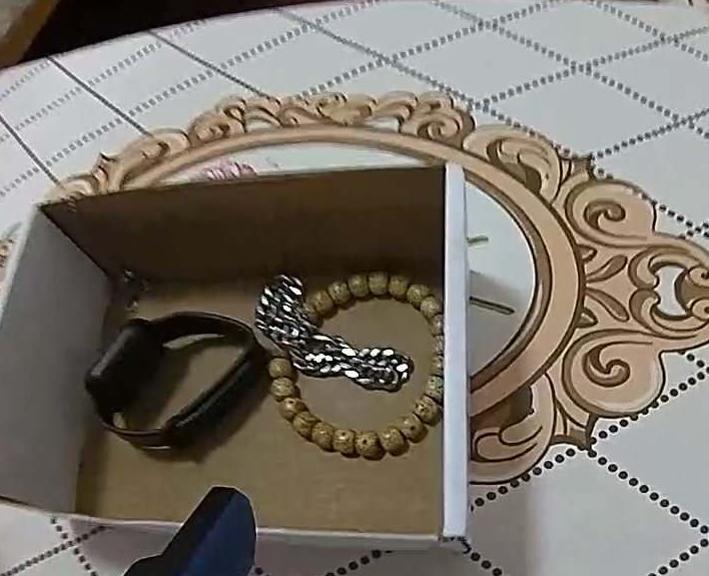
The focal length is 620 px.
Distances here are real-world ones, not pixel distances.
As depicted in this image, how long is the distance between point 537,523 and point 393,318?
0.100 m

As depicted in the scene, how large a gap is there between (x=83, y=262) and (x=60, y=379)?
53 millimetres

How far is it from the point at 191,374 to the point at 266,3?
103.9 centimetres

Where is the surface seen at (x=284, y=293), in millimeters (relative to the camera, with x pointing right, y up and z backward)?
(-30, -2, -262)

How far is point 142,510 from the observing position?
23.8 centimetres

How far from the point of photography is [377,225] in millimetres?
232

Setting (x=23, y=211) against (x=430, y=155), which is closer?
(x=430, y=155)

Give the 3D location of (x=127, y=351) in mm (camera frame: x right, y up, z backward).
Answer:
(-94, -24, -240)

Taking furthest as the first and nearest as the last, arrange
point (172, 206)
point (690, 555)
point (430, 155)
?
1. point (430, 155)
2. point (172, 206)
3. point (690, 555)

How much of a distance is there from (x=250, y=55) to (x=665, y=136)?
0.241m

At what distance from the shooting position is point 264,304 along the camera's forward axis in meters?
0.263

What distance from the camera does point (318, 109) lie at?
320 millimetres

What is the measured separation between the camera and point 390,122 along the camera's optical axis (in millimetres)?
306

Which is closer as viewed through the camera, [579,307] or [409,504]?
[409,504]

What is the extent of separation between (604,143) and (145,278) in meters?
0.227

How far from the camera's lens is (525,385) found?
23.0cm

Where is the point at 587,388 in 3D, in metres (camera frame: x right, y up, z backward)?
(0.089, -0.039, -0.224)

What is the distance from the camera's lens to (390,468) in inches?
8.85

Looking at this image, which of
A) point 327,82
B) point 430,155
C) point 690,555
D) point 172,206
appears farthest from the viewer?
point 327,82

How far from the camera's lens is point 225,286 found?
27.4cm

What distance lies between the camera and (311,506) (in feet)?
0.737

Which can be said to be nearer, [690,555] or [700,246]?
[690,555]

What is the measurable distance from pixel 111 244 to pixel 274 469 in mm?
120
